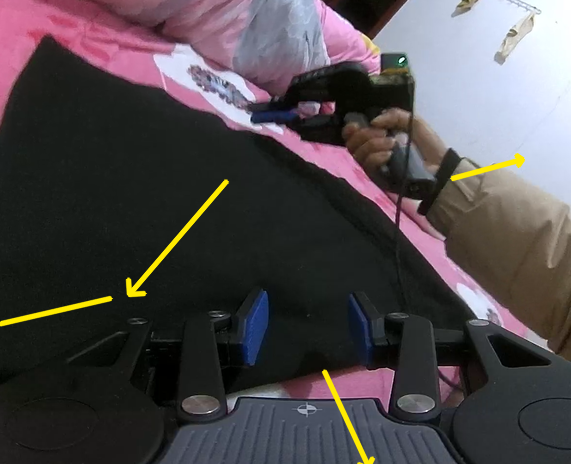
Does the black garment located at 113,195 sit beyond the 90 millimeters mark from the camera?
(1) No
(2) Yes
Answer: (2)
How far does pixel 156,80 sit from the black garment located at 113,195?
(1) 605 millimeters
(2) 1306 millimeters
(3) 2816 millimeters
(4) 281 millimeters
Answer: (4)
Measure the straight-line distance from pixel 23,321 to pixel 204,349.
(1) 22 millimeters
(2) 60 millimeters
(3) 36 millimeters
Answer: (2)
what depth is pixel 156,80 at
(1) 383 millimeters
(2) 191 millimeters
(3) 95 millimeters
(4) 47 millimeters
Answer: (1)
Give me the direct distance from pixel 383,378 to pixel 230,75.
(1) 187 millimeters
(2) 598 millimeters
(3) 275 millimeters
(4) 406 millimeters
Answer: (2)
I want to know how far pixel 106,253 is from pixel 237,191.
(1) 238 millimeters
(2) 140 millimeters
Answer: (2)
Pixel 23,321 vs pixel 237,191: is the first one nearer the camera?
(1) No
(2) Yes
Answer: (2)
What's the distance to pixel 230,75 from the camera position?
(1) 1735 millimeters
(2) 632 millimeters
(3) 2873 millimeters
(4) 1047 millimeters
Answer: (2)
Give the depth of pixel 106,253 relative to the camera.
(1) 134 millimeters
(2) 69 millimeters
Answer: (1)
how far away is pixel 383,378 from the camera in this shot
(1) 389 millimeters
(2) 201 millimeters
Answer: (2)
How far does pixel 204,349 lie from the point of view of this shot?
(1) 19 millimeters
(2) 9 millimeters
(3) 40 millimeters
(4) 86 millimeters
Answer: (4)
